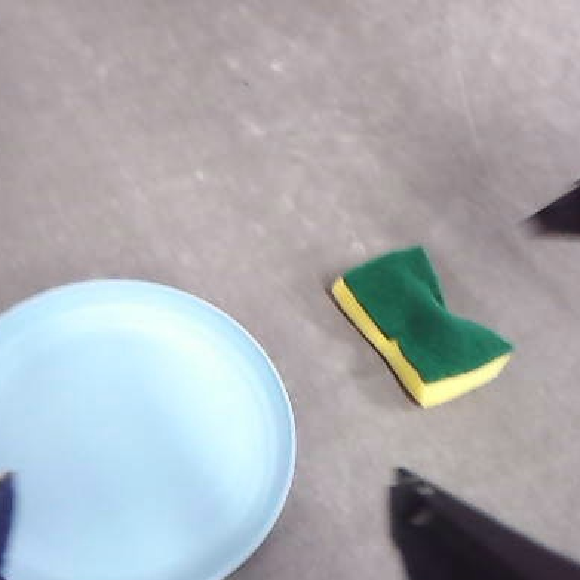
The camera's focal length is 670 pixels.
Ignoring left-right and up-down, how far ahead of the fingers along the tool axis is the plate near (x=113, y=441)? Reply in plain English. Answer: About 23.5 centimeters.
To grab the plate, do I steer left or right? Reply in plain English. Answer: Left, I think.
